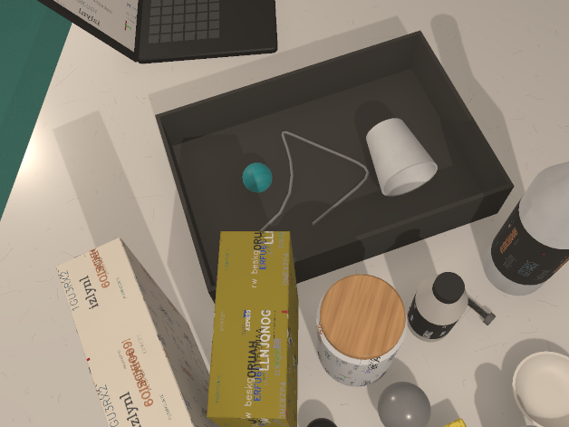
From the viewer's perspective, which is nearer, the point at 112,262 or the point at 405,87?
the point at 112,262

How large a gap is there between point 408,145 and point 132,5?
50.2 centimetres

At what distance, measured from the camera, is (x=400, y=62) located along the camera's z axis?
848 millimetres

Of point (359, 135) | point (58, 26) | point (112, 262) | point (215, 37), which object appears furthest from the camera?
point (58, 26)

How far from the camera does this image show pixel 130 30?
90.3 cm

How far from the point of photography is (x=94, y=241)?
782 millimetres

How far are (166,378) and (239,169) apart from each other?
1.402ft

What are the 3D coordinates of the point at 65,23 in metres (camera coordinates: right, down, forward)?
(-0.789, -0.686, 2.104)

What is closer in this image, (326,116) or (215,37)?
(326,116)

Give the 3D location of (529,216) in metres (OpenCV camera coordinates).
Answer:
(0.239, 0.003, 0.576)

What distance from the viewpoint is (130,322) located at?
448mm

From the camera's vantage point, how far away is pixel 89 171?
2.722ft

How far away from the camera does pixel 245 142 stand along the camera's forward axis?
83.2cm

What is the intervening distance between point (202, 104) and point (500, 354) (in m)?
0.485

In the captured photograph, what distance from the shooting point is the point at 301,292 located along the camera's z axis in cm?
73.5

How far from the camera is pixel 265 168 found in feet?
2.531

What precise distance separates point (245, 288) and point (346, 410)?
24.8 centimetres
